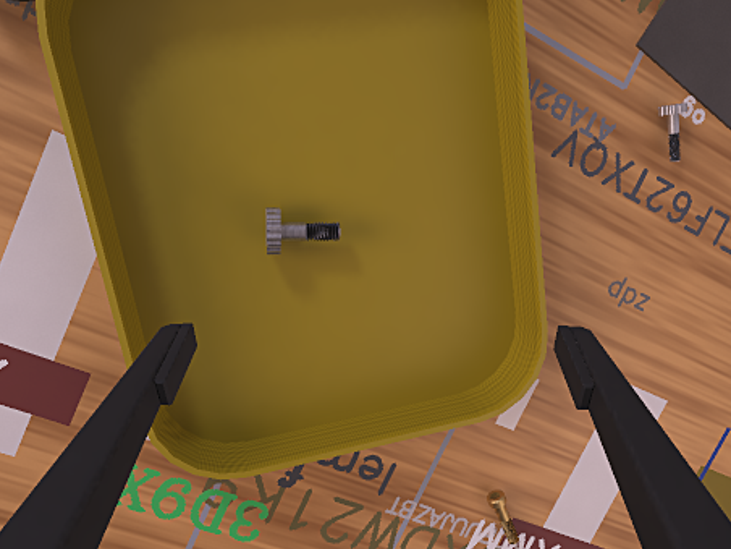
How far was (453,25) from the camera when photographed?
0.796 ft

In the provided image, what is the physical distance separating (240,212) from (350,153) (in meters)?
0.05

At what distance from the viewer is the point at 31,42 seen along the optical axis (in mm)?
218

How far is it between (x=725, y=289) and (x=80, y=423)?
12.38 inches

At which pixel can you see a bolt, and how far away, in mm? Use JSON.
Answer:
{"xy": [296, 232], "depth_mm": 234}

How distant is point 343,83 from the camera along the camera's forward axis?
0.24m

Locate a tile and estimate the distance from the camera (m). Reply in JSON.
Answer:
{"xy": [725, 47], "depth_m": 0.268}

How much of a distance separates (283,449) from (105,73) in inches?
6.51

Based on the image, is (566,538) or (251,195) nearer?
(251,195)

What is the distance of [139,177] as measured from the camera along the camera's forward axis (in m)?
0.23

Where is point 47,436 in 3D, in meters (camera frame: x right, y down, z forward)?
(-0.135, 0.069, 0.247)

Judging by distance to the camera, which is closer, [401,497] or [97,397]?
[97,397]

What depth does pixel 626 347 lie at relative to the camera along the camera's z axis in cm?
29.2

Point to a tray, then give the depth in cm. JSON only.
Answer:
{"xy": [319, 141], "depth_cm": 24.2}

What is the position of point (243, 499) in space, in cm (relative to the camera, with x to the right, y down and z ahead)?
(-5.7, 10.4, 27.0)

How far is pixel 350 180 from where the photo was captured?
24.7cm

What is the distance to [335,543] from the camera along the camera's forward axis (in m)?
0.28

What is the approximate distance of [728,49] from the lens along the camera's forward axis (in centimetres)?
26.9

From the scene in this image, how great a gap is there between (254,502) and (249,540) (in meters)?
0.02
